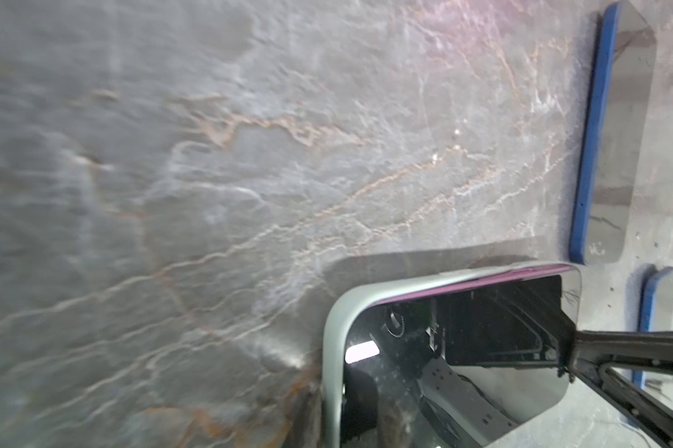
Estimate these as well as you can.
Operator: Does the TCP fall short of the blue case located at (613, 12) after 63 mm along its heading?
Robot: Yep.
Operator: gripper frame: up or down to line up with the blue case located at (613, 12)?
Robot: up
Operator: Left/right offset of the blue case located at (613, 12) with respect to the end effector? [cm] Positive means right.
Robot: 15.3
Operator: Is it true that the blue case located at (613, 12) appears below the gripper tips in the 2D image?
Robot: Nope.
